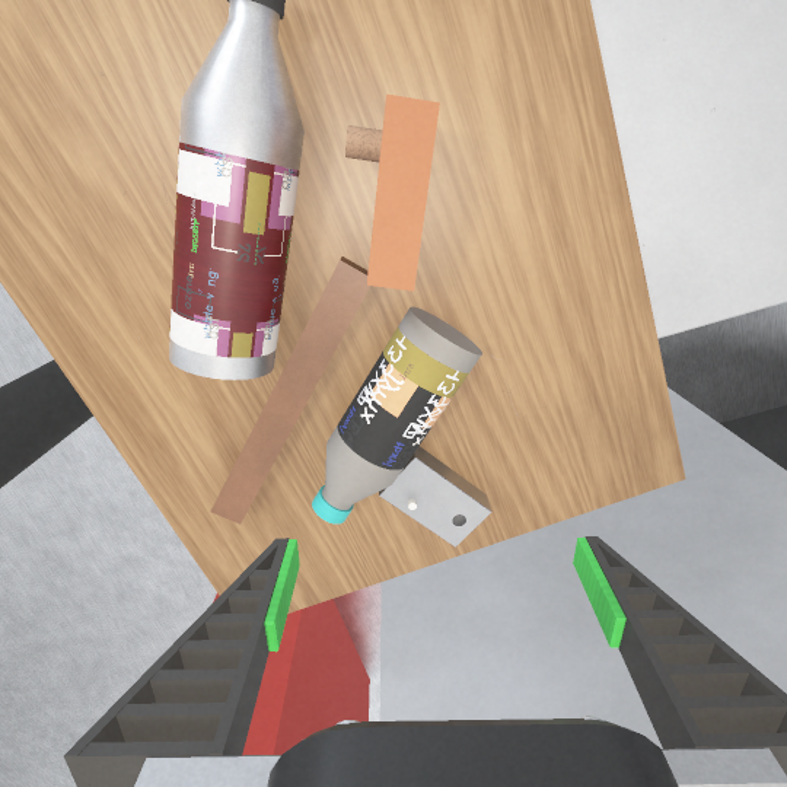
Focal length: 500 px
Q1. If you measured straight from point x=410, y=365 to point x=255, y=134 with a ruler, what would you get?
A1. 16 centimetres

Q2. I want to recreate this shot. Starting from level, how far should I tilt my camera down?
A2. 68 deg

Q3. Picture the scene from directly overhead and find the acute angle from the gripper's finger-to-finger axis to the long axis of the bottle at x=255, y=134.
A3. 78 deg

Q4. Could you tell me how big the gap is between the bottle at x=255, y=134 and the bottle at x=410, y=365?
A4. 6 centimetres

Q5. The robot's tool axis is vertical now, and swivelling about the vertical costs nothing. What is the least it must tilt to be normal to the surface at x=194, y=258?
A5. 23 deg

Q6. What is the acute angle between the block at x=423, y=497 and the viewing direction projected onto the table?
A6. 48 deg

